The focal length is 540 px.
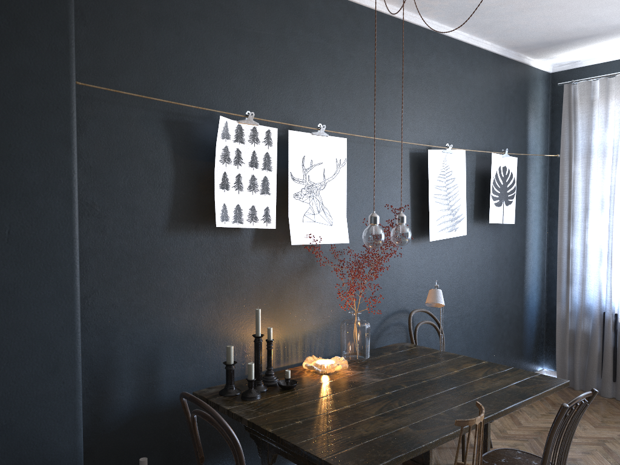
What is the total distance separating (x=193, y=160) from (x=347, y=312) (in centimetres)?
143

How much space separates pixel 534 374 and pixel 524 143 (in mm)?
2633

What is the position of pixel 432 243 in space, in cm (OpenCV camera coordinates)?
(93, 2, 406)

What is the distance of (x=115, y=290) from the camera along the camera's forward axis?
2508mm

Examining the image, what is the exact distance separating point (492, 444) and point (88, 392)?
2.71 meters

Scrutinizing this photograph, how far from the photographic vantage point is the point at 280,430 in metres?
2.17

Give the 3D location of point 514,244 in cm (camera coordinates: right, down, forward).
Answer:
(184, 3, 483)

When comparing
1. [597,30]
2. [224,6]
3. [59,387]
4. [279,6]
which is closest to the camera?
[59,387]

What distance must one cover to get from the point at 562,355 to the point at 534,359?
28cm

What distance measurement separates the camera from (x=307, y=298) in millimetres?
3272

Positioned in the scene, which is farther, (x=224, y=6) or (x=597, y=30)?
(x=597, y=30)

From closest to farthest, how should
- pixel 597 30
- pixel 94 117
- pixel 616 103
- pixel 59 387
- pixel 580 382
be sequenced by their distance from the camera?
pixel 59 387, pixel 94 117, pixel 597 30, pixel 616 103, pixel 580 382

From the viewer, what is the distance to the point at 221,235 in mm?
2866

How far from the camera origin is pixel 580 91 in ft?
15.6

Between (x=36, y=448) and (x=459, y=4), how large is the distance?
11.5ft

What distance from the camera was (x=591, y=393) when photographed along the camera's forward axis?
2400mm

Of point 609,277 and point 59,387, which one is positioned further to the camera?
point 609,277

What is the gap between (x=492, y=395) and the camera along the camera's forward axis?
2598 mm

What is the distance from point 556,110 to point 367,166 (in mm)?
2607

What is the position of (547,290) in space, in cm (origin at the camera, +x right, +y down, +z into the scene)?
(231, 49, 523)

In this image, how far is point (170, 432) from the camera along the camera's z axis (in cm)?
272

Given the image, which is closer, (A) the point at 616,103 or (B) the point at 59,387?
(B) the point at 59,387

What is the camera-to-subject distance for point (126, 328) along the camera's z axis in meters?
2.55
